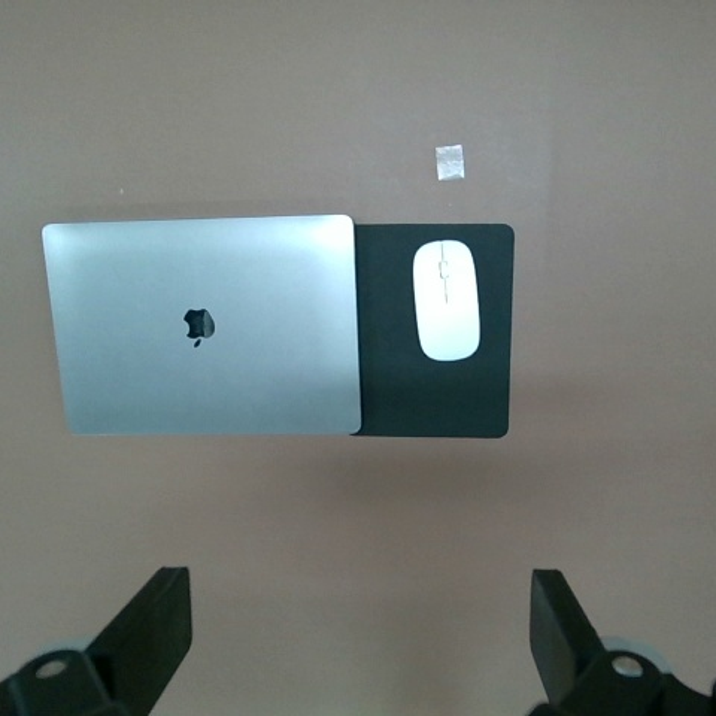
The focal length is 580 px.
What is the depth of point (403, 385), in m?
0.568
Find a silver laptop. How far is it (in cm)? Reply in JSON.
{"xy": [196, 324], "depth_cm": 55.7}
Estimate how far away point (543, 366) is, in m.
0.559
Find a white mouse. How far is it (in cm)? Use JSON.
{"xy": [445, 275], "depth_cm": 54.3}
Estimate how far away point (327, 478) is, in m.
0.593
